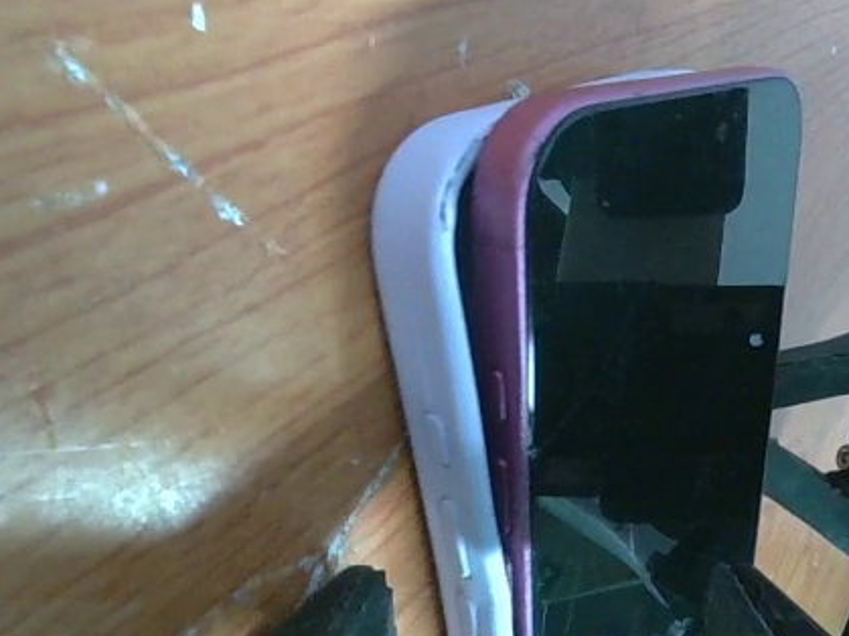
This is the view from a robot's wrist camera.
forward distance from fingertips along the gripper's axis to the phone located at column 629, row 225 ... 21 mm.
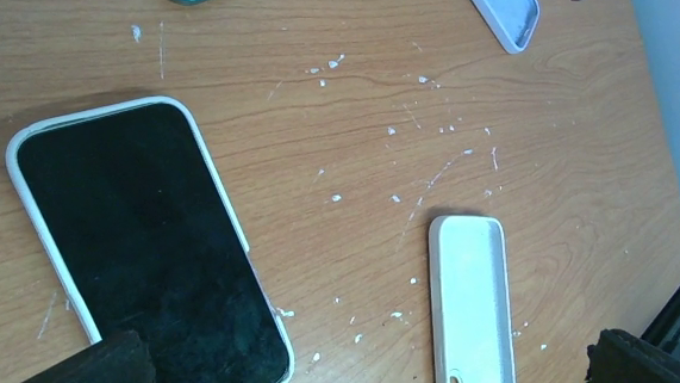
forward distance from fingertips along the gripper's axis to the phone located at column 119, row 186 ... 105 mm.
